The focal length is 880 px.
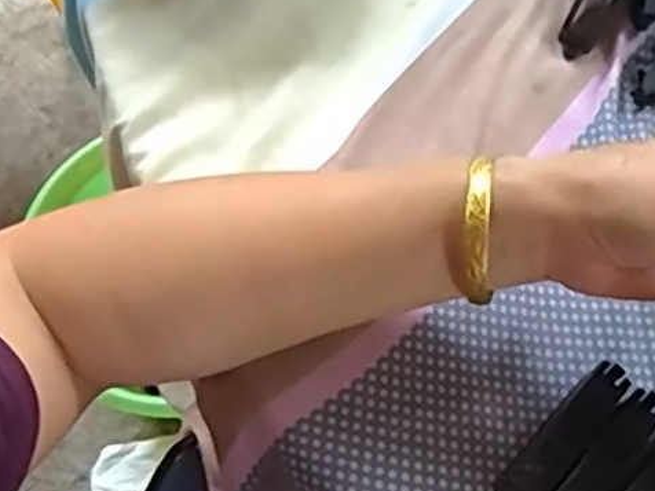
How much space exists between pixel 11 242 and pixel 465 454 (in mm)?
195

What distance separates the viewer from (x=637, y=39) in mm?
417

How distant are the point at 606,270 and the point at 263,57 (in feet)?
0.652

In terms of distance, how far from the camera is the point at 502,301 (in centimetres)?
37.3

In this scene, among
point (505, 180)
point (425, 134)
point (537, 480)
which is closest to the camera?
point (505, 180)

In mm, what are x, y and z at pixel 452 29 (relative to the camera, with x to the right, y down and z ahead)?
(60, -102, 414)

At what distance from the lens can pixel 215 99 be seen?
0.417 metres

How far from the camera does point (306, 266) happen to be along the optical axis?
320 millimetres

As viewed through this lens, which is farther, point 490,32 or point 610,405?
point 490,32

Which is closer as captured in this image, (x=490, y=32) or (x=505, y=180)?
(x=505, y=180)

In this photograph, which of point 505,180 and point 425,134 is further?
point 425,134

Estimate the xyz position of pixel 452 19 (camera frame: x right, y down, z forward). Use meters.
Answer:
(0.060, -0.107, 0.417)

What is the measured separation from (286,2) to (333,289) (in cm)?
17.2

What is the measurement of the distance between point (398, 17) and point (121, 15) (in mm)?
133

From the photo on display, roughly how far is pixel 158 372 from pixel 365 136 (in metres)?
0.138

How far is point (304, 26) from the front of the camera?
42.7 cm

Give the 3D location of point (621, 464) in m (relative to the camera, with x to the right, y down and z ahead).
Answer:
(0.120, 0.089, 0.347)

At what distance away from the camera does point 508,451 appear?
0.353 meters

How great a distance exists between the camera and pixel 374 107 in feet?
1.325

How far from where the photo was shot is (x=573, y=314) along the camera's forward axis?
1.224 ft

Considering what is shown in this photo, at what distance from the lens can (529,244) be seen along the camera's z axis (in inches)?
12.20

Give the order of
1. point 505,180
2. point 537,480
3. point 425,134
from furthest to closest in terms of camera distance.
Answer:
point 425,134 > point 537,480 > point 505,180

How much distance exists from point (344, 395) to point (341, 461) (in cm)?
2.6
